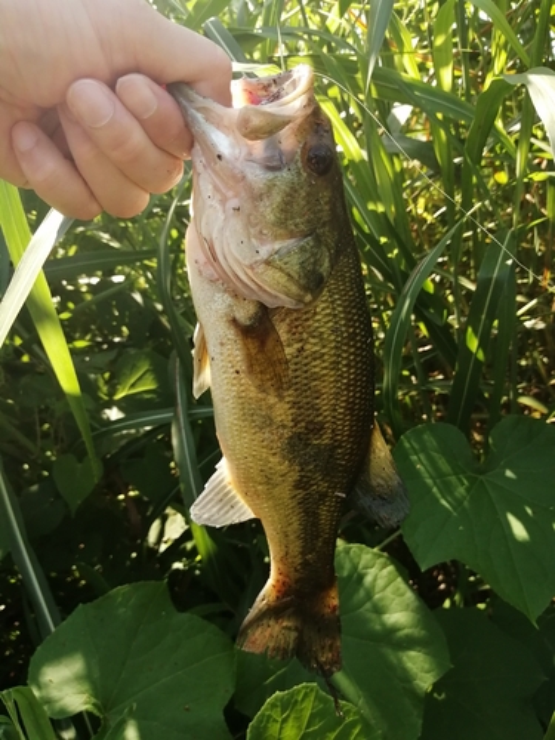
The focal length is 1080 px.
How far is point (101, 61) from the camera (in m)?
0.464
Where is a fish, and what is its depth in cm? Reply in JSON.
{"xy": [284, 354], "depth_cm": 47.0}
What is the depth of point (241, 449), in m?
0.489
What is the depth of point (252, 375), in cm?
47.4
